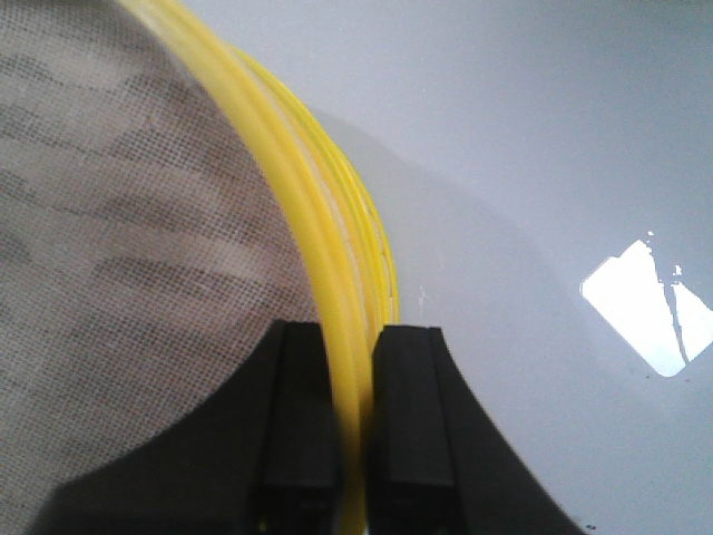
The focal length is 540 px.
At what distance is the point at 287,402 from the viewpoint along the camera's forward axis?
8.7 cm

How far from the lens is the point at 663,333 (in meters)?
0.221

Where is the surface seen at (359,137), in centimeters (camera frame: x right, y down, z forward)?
(0.1, -4.6, 23.8)

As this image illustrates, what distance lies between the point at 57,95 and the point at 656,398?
23.5 cm

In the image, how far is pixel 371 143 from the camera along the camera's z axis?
237 millimetres

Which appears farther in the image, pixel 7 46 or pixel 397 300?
pixel 397 300

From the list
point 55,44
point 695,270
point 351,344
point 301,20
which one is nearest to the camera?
point 351,344

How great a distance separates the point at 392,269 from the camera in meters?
0.225

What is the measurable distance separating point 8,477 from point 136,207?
8.3 cm

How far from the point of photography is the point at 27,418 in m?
0.152

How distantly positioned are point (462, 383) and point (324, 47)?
0.612ft

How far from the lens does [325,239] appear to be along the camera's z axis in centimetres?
9.6

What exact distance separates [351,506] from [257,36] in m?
0.210

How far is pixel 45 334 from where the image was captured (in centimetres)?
15.3

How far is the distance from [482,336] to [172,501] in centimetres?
18.1

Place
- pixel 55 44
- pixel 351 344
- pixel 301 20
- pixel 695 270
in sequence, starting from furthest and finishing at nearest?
pixel 301 20 → pixel 695 270 → pixel 55 44 → pixel 351 344

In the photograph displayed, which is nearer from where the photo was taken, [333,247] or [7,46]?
[333,247]

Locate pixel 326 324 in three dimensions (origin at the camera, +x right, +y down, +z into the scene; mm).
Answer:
(-5, 14, 95)

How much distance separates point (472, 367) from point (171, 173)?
0.482 feet

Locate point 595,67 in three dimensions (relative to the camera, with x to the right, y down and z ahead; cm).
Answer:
(9.9, -7.3, 22.9)

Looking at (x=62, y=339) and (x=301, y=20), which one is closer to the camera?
(x=62, y=339)

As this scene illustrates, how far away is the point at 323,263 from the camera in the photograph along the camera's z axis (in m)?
0.095

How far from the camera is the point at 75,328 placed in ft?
0.499
